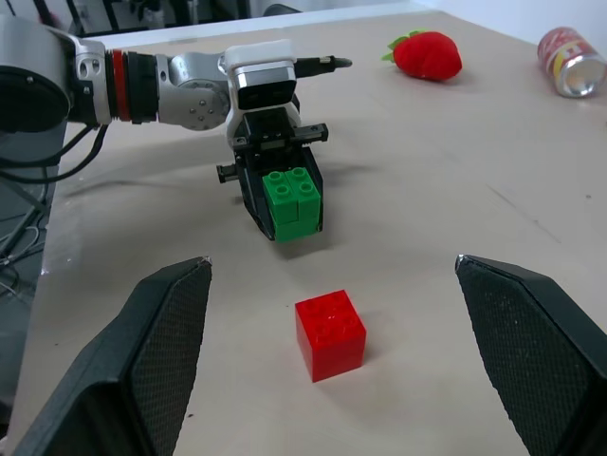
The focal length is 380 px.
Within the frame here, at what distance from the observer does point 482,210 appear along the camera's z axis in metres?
0.319

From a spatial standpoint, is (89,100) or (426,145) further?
(426,145)

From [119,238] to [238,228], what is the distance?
0.095m

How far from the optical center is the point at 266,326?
233mm

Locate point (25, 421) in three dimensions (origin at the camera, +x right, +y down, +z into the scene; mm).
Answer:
(-145, 102, 196)

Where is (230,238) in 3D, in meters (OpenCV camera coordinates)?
(-0.054, 0.009, 0.296)

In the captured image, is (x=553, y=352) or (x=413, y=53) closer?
(x=553, y=352)

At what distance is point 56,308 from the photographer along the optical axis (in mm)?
251

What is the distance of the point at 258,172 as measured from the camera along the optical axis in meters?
0.293

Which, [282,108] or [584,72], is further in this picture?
[584,72]

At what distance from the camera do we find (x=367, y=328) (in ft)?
0.760

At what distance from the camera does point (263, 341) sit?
0.738 ft

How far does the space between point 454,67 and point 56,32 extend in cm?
46.9

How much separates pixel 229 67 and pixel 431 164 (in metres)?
0.220

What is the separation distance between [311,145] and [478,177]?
16.9 cm

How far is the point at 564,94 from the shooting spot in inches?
19.77

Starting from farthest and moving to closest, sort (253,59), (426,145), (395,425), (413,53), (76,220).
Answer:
1. (413,53)
2. (426,145)
3. (76,220)
4. (253,59)
5. (395,425)

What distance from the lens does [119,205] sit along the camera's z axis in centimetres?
33.4

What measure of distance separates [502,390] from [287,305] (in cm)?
17.4

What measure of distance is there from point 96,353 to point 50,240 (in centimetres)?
29.5

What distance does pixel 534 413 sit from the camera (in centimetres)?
7.0

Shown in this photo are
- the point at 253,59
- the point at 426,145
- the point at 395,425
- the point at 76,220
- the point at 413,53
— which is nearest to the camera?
the point at 395,425

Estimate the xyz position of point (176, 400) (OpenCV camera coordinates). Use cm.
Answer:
(-2.4, 3.4, 7.3)
